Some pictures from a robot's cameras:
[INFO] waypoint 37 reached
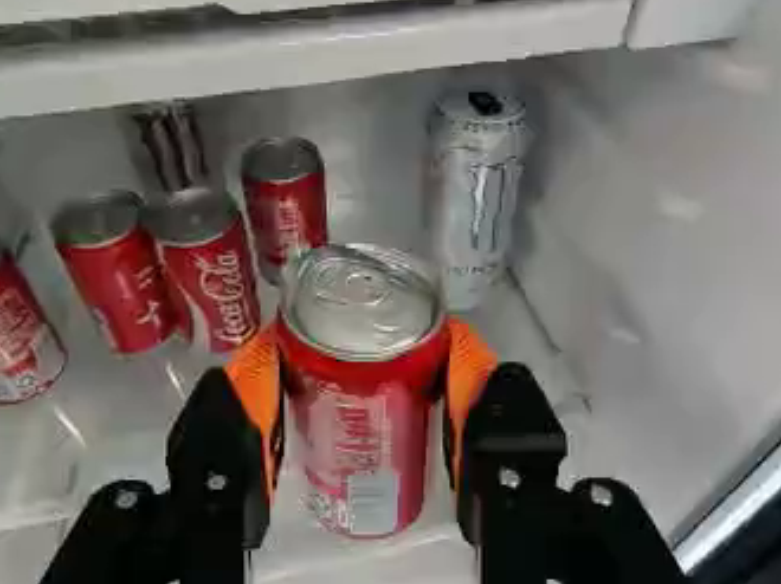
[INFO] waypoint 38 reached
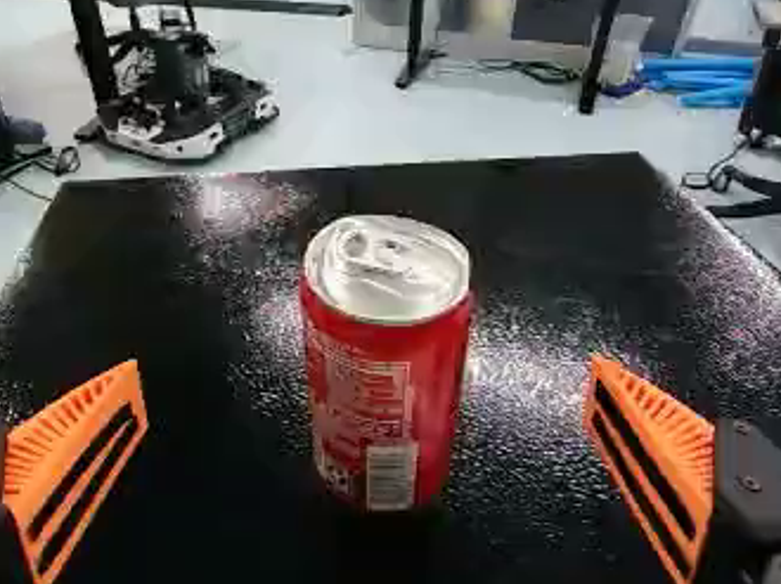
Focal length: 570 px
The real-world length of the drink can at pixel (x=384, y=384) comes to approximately 11.1 cm.
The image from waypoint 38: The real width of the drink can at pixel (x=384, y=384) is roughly 5.2 cm.
